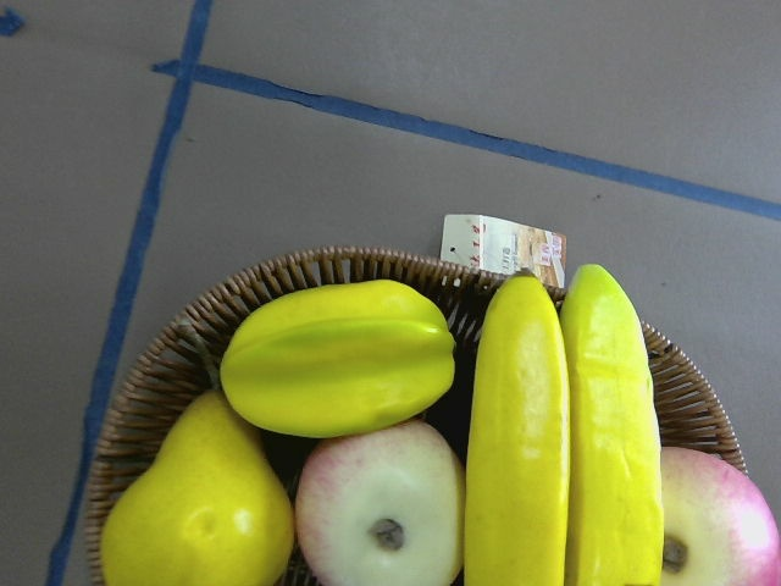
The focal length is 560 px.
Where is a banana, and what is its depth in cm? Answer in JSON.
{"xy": [519, 430], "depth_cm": 21.0}
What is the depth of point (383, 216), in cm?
31.2
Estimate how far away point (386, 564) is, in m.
0.215
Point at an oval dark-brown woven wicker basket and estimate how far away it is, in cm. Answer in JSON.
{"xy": [169, 375], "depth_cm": 25.6}
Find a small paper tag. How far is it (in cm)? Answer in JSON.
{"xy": [478, 241], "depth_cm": 30.9}
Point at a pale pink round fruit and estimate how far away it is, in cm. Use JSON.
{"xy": [720, 524], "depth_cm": 22.5}
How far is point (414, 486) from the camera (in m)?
0.222
